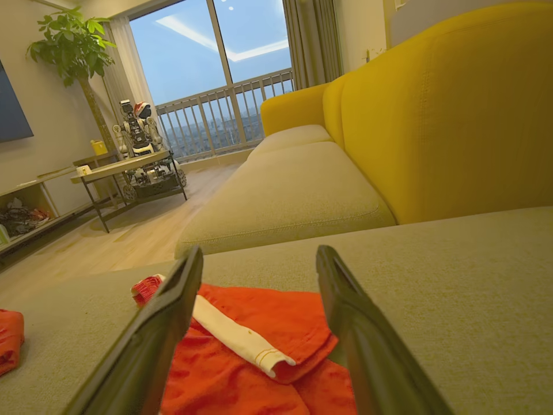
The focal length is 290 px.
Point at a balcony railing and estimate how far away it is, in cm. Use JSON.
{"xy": [204, 128], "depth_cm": 340.9}
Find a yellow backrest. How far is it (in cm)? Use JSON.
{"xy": [465, 105], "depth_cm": 44.0}
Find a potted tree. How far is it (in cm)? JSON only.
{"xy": [71, 48], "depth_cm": 227.7}
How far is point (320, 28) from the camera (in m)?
2.70
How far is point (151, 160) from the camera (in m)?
2.05
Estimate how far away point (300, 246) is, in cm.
45.3
